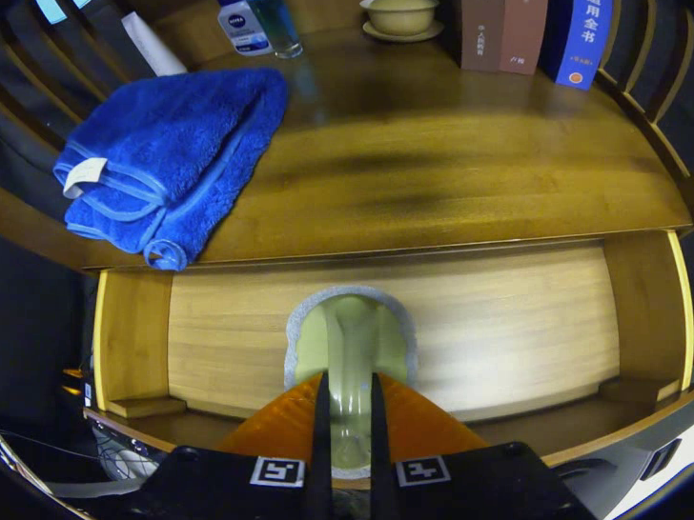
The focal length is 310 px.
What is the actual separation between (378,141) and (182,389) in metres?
0.328

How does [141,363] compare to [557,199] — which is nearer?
[557,199]

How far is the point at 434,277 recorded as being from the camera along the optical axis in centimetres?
26.3

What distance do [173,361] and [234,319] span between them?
0.099 meters

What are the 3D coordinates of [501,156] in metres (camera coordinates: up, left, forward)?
(0.078, -0.102, 0.178)

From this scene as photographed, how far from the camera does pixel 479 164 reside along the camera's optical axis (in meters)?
0.179

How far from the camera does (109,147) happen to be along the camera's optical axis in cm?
17.2

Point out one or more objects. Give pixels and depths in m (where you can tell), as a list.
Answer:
- open light wooden drawer (498, 327): 0.241 m
- white tag (85, 175)
- brown wooden tabletop (440, 174): 0.182 m
- saucer (402, 37): 0.231 m
- clear blue-capped bottle (271, 12)

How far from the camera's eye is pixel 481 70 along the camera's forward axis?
0.207 meters

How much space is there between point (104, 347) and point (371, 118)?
0.314m

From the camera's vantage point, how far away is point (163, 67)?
0.248 m

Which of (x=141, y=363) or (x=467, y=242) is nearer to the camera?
(x=467, y=242)

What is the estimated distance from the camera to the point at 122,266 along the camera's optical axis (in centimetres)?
20.3

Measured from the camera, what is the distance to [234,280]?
0.972ft

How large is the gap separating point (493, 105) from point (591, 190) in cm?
10.6

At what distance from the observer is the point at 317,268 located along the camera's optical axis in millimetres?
283

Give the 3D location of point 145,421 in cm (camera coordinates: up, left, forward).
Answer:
(-15.7, 17.1, 18.7)

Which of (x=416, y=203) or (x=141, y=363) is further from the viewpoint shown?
(x=141, y=363)
